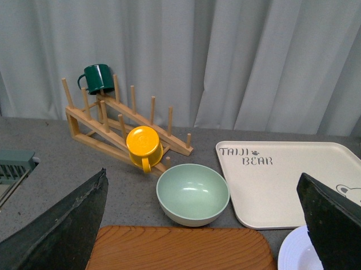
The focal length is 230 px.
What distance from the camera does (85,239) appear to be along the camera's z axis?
0.080 m

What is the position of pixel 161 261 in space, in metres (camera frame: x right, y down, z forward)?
(-0.029, 0.195, 0.345)

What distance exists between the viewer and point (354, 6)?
53.1cm

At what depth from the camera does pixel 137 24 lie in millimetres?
572

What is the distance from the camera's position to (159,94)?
661 millimetres

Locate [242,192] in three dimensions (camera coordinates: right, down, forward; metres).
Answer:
(0.135, 0.125, 0.495)

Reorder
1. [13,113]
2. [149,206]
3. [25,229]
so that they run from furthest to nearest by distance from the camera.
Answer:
[13,113]
[149,206]
[25,229]

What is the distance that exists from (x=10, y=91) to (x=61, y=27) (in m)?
0.257

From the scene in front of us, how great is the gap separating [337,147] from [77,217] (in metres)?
0.781

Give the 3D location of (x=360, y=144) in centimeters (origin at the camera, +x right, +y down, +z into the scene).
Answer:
(55.8, 2.8, 70.3)

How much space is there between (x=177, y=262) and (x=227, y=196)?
5.53 inches

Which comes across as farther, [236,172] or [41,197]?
[236,172]

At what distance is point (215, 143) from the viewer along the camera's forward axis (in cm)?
65.3

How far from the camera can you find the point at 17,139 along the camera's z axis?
2.017 feet

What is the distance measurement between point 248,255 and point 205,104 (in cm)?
41.6

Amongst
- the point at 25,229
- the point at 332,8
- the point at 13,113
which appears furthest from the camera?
the point at 13,113

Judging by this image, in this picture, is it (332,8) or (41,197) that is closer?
(41,197)

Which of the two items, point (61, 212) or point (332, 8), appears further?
point (332, 8)

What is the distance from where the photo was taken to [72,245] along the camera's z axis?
0.237 feet

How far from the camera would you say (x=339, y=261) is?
7.6 cm

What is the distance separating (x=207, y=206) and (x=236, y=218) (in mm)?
60

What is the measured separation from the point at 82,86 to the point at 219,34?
15.70 inches

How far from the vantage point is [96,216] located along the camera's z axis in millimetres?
88
